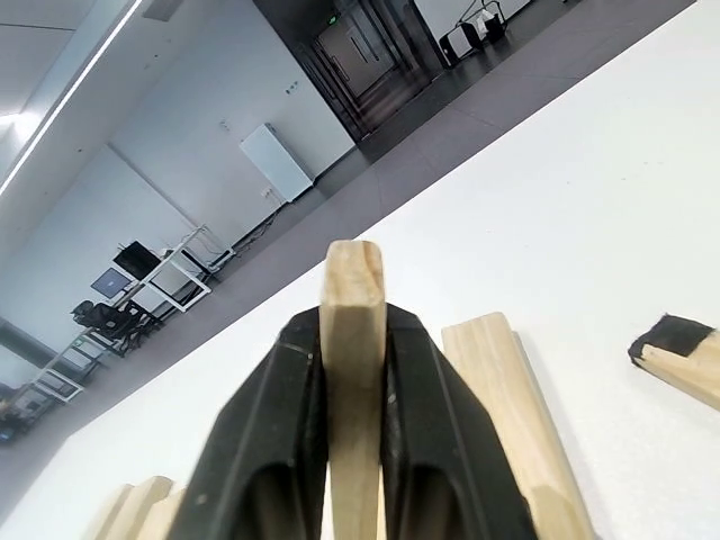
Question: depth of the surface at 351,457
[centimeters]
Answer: 7.6 cm.

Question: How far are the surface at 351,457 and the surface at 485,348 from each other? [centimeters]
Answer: 12.1 cm.

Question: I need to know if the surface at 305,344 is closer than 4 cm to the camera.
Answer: No.

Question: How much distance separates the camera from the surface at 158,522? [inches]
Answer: 10.1 in.

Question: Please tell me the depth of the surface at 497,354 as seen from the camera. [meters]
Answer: 0.170 m.

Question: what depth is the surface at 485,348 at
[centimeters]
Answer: 17.7 cm.

